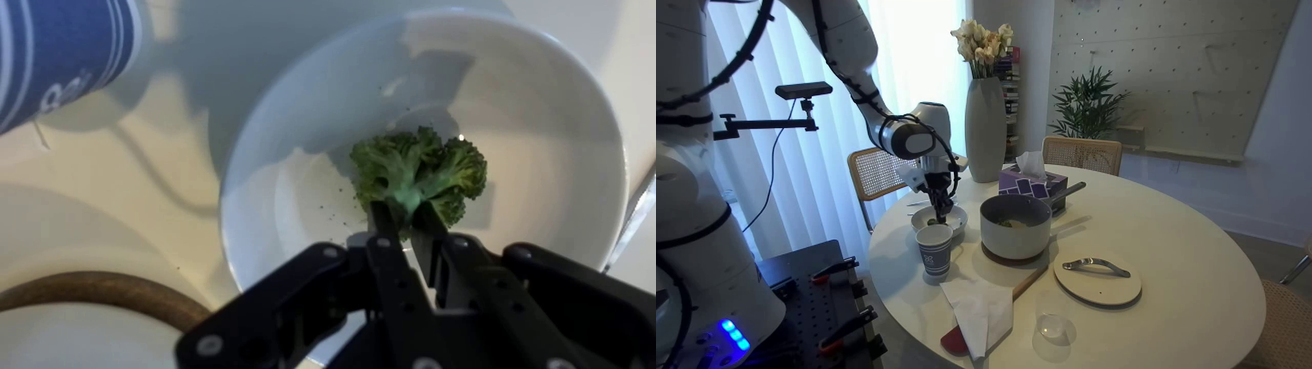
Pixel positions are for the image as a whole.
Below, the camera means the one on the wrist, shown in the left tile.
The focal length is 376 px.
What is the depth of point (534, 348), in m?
0.074
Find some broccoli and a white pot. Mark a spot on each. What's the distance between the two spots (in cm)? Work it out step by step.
Broccoli: at (420, 171), depth ≈ 17.5 cm
White pot: at (88, 338), depth ≈ 17.7 cm
Gap in the image plane ≈ 17.5 cm
Depth gap = 17.7 − 17.5 = 0.2 cm
Distance = √(gap in the image plane² + depth gap²) = √(17.5² + 0.2²) = 17.5 cm
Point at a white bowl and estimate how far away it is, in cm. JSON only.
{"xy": [553, 149], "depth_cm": 18.4}
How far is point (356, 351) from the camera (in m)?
0.084
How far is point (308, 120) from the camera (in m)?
0.181
